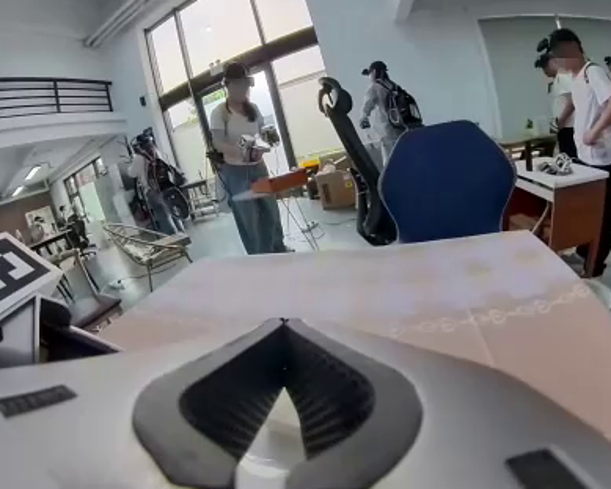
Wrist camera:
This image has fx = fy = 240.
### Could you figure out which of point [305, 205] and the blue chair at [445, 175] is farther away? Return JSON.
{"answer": "point [305, 205]"}

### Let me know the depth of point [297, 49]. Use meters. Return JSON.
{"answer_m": 2.97}

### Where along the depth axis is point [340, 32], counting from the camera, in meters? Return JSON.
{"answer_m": 2.58}

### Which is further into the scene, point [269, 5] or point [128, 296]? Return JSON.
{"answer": "point [269, 5]"}

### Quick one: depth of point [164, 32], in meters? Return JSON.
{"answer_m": 3.13}

